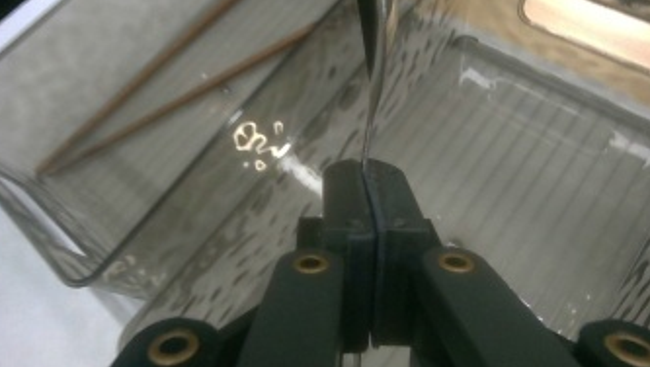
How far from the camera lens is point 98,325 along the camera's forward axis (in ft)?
0.810

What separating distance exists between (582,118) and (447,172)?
8.7 cm

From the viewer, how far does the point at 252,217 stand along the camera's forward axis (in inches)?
10.03

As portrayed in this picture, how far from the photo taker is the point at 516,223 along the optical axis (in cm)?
23.2

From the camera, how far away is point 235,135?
0.656ft

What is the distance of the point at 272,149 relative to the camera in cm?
23.6

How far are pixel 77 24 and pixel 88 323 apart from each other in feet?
0.604

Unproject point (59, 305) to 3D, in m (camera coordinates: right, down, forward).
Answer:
(-0.159, 0.073, 0.255)

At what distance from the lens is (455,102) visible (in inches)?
10.47

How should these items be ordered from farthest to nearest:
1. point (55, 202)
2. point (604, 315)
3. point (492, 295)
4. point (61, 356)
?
1. point (55, 202)
2. point (61, 356)
3. point (604, 315)
4. point (492, 295)

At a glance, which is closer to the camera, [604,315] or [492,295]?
[492,295]

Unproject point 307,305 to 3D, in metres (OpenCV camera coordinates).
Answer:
(-0.003, 0.017, 0.061)

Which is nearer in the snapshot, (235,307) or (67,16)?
(235,307)

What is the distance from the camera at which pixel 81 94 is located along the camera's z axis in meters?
0.292

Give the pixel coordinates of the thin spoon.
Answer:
(369, 18)

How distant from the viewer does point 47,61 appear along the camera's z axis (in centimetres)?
26.1

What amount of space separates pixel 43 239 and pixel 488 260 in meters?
0.216

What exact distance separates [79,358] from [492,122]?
277 millimetres
